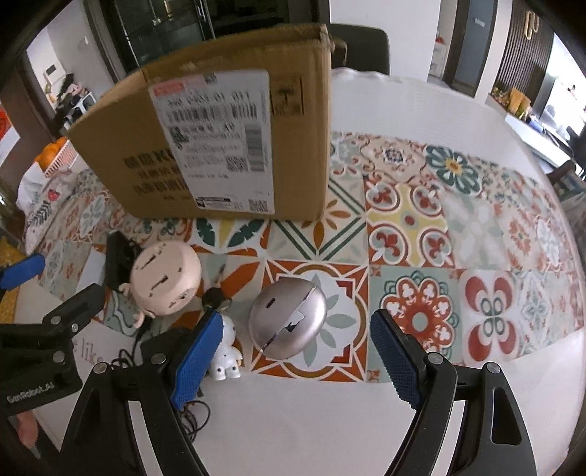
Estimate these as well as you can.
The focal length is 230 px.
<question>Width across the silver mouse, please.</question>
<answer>6 cm</answer>
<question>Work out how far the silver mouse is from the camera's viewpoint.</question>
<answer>15 cm</answer>
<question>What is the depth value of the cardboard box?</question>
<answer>15 cm</answer>
